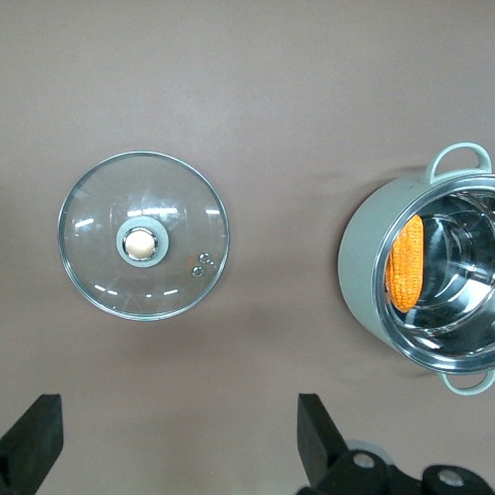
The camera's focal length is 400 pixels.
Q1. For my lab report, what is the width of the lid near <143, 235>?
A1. Roughly 23.8 cm.

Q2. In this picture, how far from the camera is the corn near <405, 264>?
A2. Roughly 50.0 cm.

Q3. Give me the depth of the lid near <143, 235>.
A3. Roughly 51.4 cm.

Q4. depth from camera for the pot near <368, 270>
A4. Roughly 47.2 cm.

